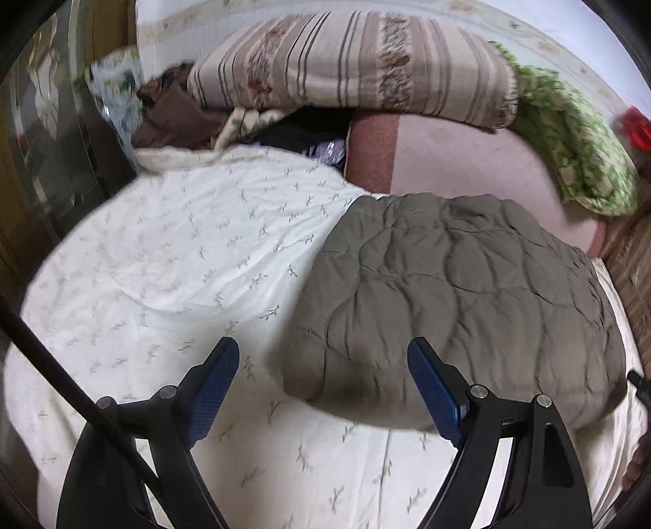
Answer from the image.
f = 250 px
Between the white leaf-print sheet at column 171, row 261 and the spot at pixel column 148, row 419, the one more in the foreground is the spot at pixel column 148, row 419.
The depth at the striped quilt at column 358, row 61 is 353 mm.
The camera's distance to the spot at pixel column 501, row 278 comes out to 195 mm.
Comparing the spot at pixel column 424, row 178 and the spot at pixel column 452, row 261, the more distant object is the spot at pixel column 424, row 178.
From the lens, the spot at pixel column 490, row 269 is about 208 mm away.
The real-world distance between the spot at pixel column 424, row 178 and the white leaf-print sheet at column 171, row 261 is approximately 493 mm.
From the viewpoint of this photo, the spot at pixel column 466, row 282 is 205 mm away.
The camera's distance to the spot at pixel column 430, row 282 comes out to 214 mm.
